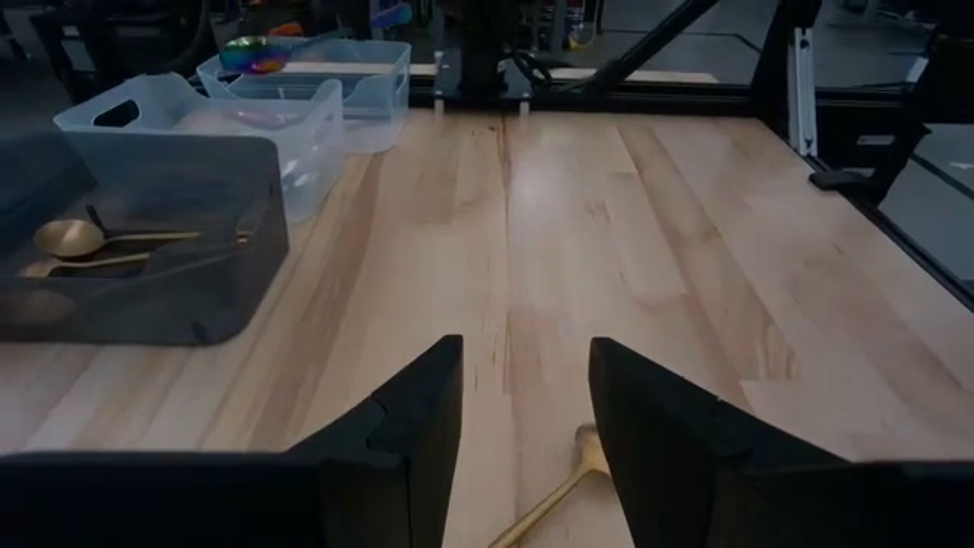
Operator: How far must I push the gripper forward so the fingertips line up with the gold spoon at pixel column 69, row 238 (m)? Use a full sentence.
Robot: For the fingertips to be even with the gold spoon at pixel column 69, row 238, the arm must advance 0.256 meters.
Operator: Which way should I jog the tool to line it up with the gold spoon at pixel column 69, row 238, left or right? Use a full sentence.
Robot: Compared with the jaws, the gold spoon at pixel column 69, row 238 is off to the left.
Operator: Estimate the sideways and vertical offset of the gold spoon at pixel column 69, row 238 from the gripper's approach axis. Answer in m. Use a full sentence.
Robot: Aligning the claw with the gold spoon at pixel column 69, row 238 in the gripper's own frame takes 0.327 meters left and 0.041 meters down.
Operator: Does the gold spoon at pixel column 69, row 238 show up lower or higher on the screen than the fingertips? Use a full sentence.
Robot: The gold spoon at pixel column 69, row 238 is higher in the picture.
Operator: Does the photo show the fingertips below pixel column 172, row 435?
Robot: No.
